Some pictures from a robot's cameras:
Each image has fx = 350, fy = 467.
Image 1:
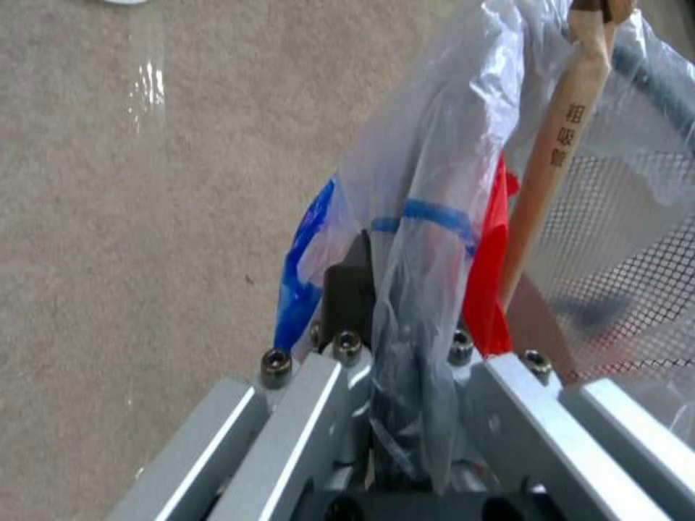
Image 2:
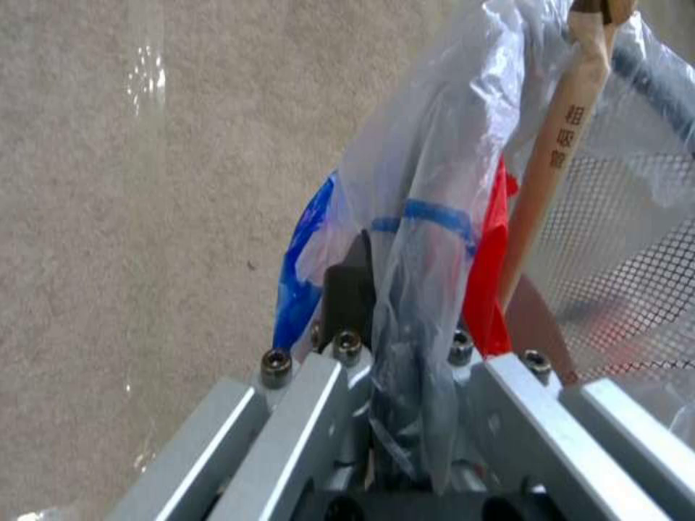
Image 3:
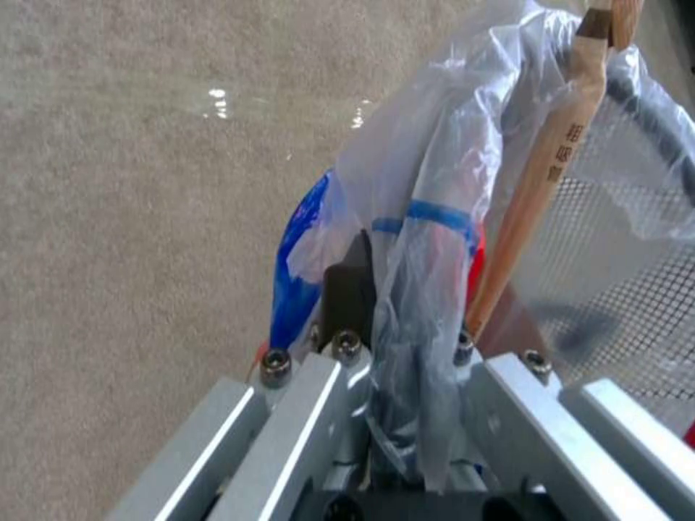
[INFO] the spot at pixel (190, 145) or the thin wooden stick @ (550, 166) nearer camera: The thin wooden stick @ (550, 166)
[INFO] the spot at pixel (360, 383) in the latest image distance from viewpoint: 9.2 cm
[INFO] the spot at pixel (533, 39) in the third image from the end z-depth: 10.1 cm
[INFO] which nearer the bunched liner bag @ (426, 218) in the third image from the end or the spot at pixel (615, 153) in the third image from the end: The bunched liner bag @ (426, 218) in the third image from the end
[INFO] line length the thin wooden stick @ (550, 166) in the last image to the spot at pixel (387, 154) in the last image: 6.2 cm
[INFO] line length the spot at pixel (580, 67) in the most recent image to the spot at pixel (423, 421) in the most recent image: 9.5 cm
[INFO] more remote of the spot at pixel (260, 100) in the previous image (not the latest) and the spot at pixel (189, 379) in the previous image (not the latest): The spot at pixel (260, 100) in the previous image (not the latest)
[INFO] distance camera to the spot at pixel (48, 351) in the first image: 35.5 cm
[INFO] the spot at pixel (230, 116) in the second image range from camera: 49.4 cm
